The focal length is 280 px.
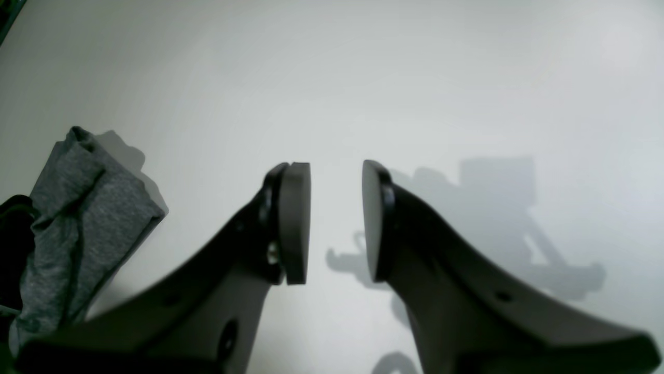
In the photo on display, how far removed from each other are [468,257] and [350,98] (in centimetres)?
19.8

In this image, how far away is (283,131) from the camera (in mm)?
249

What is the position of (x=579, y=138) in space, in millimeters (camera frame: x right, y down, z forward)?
(163, -33, 187)

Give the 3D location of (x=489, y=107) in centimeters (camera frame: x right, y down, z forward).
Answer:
(11.4, -5.9, 20.8)

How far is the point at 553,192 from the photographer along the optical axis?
18.4 centimetres

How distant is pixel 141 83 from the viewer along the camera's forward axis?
310 mm

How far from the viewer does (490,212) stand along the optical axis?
192 millimetres

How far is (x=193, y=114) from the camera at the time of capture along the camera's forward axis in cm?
28.1

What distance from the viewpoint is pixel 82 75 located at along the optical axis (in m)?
0.34

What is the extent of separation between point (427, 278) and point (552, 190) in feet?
0.55

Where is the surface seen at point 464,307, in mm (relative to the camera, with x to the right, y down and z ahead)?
(26, 24, 56)

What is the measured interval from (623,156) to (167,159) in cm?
35.8

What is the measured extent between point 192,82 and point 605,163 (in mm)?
352

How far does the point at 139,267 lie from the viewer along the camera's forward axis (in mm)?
249

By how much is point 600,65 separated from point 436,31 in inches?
4.60

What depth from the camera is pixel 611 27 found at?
0.20 m

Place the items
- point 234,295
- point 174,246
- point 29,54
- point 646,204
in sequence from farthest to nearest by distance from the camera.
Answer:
point 29,54 → point 174,246 → point 646,204 → point 234,295

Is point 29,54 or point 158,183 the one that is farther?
point 29,54

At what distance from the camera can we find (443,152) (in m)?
0.21

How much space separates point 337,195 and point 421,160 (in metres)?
0.07

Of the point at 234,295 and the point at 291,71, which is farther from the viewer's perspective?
the point at 291,71

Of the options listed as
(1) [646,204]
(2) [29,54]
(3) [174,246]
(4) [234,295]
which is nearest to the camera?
(4) [234,295]

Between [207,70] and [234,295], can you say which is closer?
[234,295]
